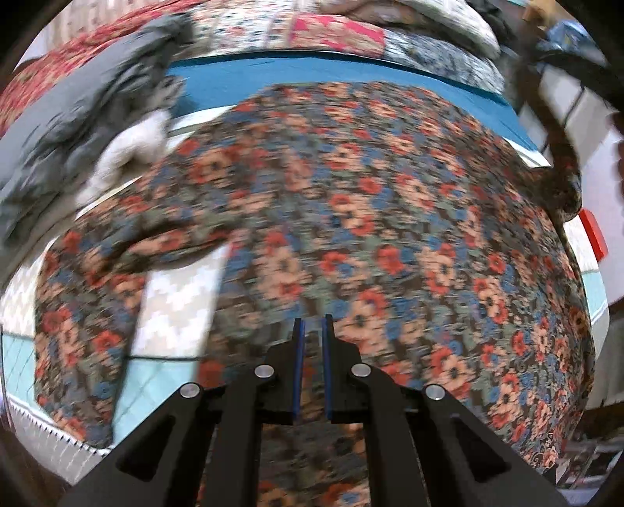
### Is the dress located at x=390, y=218 further away from the camera than the spot located at x=176, y=308?
yes

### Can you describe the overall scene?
A dark garment with orange, red and blue flowers is spread over a surface covered in white and light blue patterned fabric. Piles of other cloth, including a grey bundle and a red patterned piece, lie toward the back and left. Two black gripper fingers reach in from the bottom of the view.

### Has the bed located at x=351, y=70 got more than 100 centimeters of space between it and the camera?
no

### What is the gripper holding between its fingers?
Nothing visible

### If you measured straight from the surface at x=445, y=90 to the spot located at x=176, y=308 with a ruler, what would you get?
76 centimeters

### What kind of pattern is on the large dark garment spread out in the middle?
A floral print

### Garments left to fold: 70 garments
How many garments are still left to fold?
70 garments

